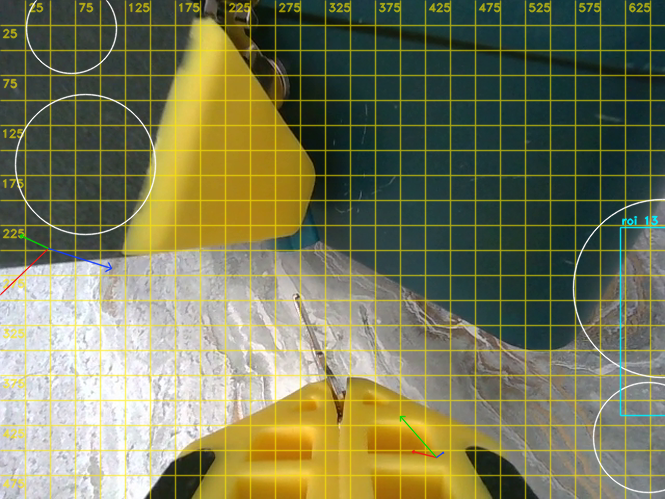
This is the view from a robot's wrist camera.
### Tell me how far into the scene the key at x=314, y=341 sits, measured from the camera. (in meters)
0.147 m.

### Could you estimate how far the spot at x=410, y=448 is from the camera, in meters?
0.073 m.

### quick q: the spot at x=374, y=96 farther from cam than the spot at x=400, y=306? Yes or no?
No.

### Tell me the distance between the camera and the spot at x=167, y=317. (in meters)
0.172 m.

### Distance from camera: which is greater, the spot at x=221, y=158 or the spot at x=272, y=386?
The spot at x=272, y=386.

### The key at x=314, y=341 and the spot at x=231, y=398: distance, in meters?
0.036 m.

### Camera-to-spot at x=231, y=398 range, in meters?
0.146 m.

